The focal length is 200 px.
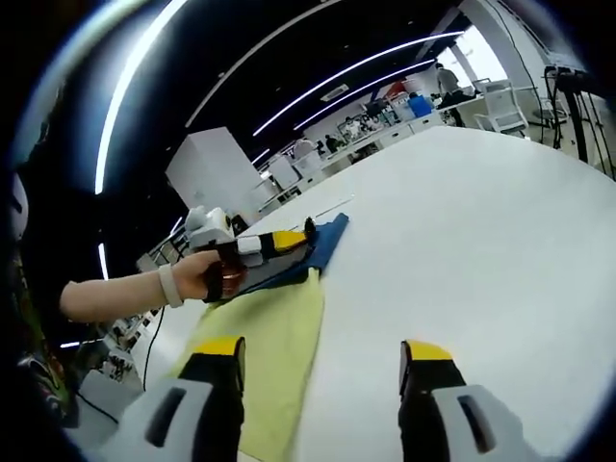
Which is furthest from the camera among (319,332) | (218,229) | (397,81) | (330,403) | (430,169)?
(397,81)

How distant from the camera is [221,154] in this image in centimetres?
281.4

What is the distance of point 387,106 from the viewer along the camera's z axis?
4512mm

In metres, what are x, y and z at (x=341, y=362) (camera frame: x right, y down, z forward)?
(0.016, 0.090, 0.137)

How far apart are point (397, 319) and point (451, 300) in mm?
45

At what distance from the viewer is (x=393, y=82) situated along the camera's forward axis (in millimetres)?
4332

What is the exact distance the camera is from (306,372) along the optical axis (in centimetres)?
14.3

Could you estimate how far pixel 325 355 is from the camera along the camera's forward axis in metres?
0.150

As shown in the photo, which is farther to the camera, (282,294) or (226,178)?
(226,178)

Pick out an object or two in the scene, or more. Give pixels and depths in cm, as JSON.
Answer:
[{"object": "white pillar", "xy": [212, 164], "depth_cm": 258.9}, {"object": "yellow sheet", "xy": [274, 337], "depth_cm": 20.7}, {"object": "garment", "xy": [321, 243], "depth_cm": 32.5}]

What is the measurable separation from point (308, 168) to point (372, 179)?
2.051 m

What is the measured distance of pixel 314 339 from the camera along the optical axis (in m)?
0.173

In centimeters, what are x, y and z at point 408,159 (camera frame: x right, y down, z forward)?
(25.3, -24.6, 50.6)

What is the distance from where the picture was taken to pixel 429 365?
0.070 meters

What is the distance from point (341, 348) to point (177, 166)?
3.697m

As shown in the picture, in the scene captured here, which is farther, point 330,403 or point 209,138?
point 209,138

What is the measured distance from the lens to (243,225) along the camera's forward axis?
2.810 meters

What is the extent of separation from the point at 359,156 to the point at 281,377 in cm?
500.5
